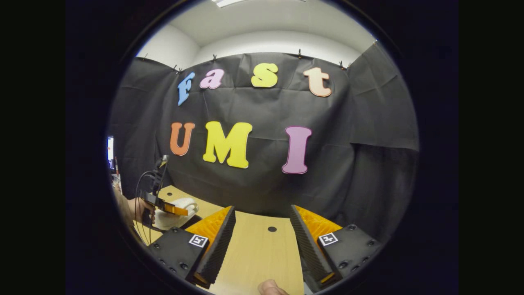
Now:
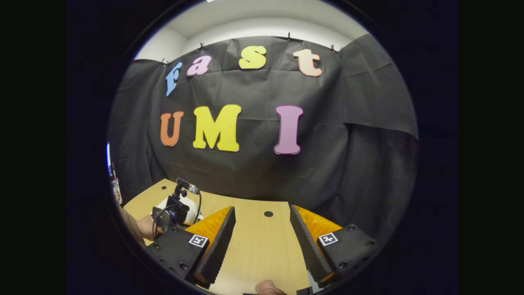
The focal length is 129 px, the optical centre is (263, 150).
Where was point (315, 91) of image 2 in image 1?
[323, 111]
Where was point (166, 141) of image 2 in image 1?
[175, 150]
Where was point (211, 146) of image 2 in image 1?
[221, 161]
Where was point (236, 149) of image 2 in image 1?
[246, 166]
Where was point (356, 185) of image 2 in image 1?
[359, 203]
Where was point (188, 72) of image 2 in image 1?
[201, 84]
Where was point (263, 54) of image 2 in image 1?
[275, 72]
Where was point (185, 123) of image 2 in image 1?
[196, 135]
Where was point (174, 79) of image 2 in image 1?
[186, 89]
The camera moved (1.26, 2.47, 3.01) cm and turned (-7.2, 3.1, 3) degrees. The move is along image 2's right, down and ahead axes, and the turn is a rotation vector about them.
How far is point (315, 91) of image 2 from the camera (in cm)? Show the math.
In image 1: (323, 111)
Lens distortion: too large to triangulate
Depth ≈ 67.1 cm
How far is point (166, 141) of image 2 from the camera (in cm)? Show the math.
In image 1: (175, 150)
Lens distortion: too large to triangulate
Depth ≈ 86.2 cm
